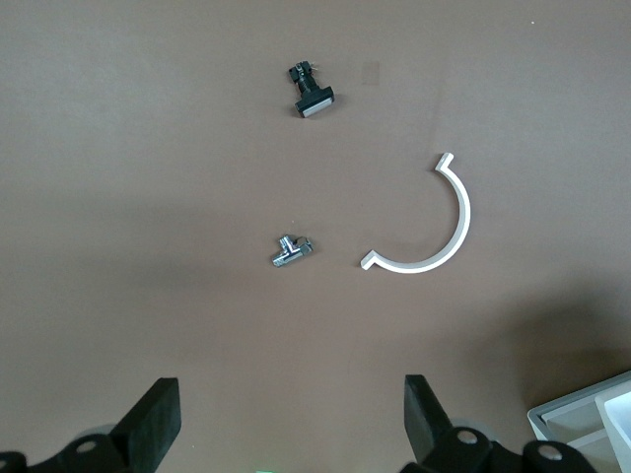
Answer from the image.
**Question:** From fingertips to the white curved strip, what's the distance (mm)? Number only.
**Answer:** 381

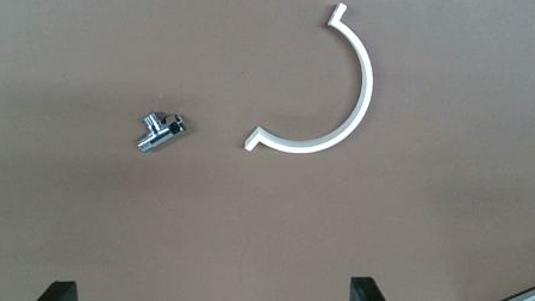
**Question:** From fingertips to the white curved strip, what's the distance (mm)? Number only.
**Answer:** 370

